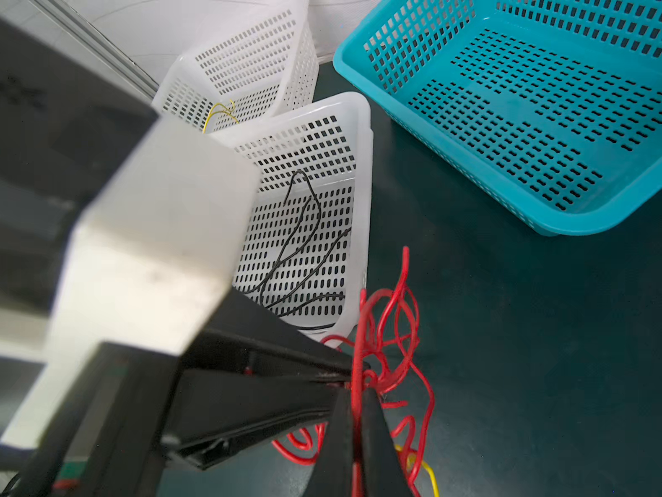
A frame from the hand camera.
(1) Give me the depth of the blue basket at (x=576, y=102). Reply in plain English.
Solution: From the lens, the blue basket is about 0.318 meters away.
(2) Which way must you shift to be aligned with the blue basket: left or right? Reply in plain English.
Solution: From the hand's current position, the blue basket is to the right.
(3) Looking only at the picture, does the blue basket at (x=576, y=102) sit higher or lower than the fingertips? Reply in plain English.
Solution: The blue basket at (x=576, y=102) is higher in the picture.
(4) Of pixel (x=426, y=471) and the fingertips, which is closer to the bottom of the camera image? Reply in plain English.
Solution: Pixel (x=426, y=471) is closer to the bottom edge than the fingertips.
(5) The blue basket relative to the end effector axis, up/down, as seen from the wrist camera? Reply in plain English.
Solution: In the end effector frame, the vertical misalignment between the approach axis and the blue basket is 0.081 meters up.
